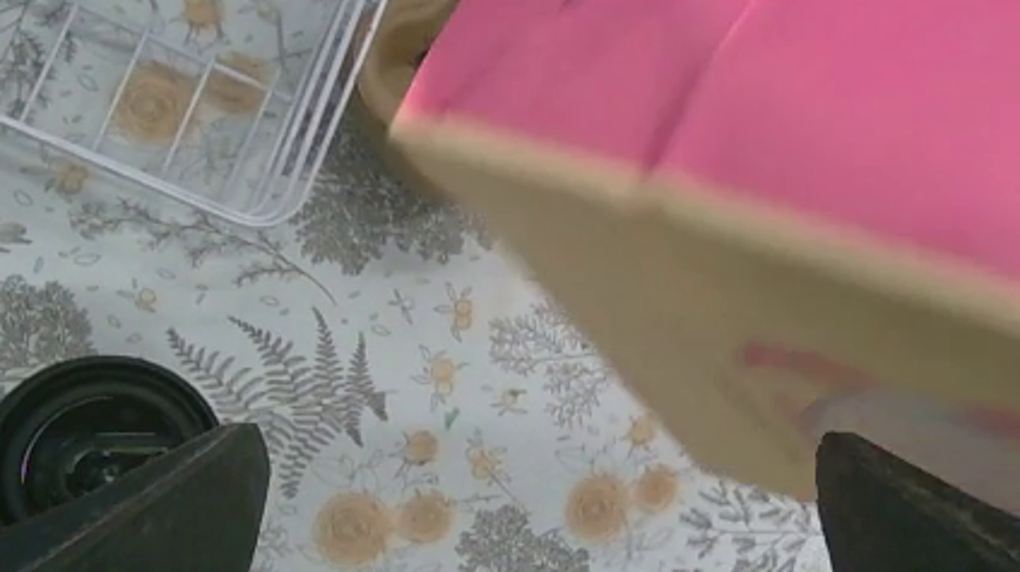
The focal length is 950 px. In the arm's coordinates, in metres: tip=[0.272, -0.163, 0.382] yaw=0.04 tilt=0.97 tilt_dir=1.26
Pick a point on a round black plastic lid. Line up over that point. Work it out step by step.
Round black plastic lid: at (75, 426)
Where the gripper would land: (225, 379)
Offset right in the image ≈ -0.069 m
Offset up in the image ≈ -0.014 m
Image right, in the arm's axes = (cos(yaw), sin(yaw)) = (cos(0.04), sin(0.04)) = (0.999, 0.040)
Image up, in the arm's axes = (-sin(yaw), cos(yaw)) = (-0.040, 0.999)
Move = offset right × image right + offset up × image up = -0.069 × (0.999, 0.040) + (-0.014) × (-0.040, 0.999) = (-0.068, -0.017) m
Target = tip + move = (0.272, -0.163) + (-0.068, -0.017) = (0.204, -0.180) m
Distance to move = √((-0.068)² + (-0.017)²) = 0.070 m
Lined up already (within 0.02 m)? 0.070 ≥ 0.02, so no
